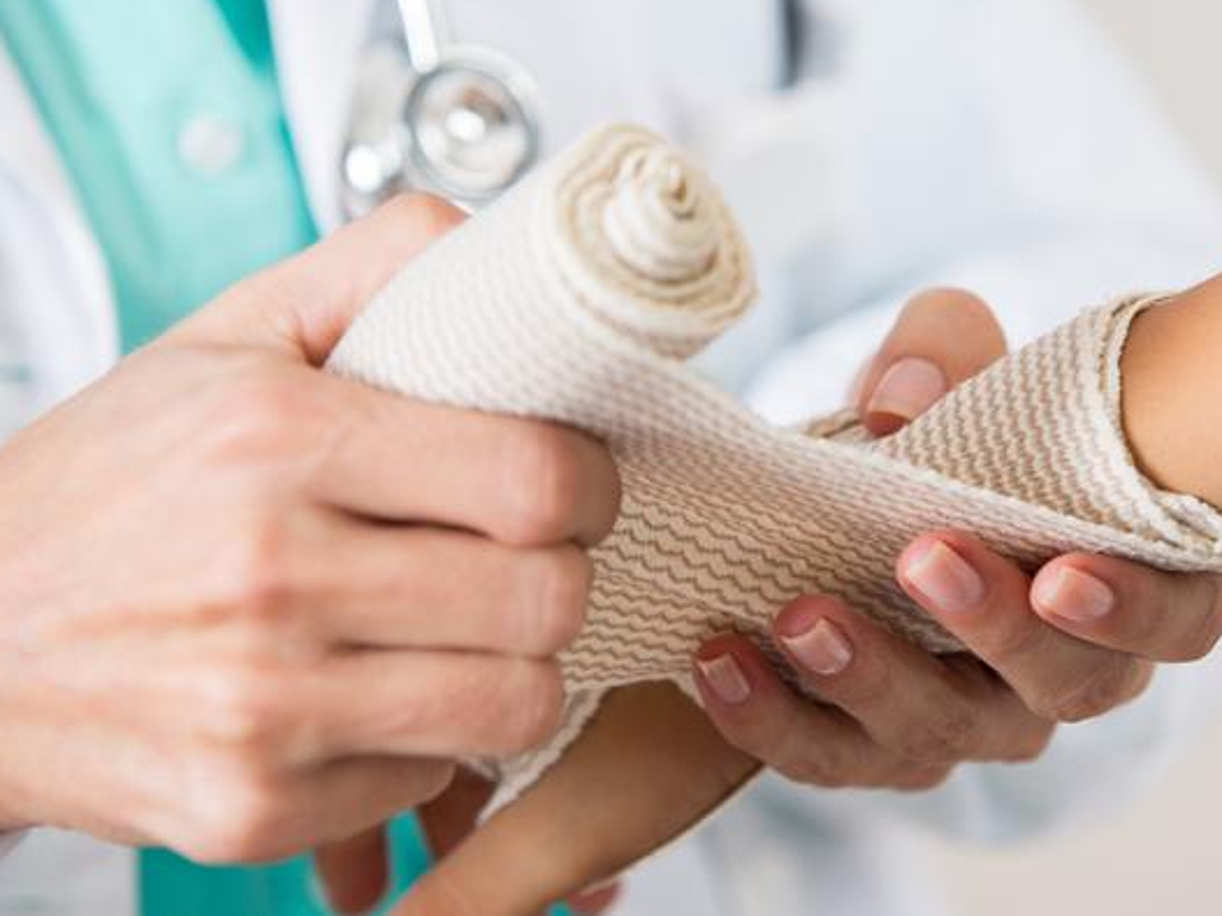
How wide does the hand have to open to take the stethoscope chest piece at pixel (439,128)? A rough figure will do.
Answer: ~42 millimeters
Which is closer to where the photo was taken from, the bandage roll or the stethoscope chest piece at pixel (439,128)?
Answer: the bandage roll
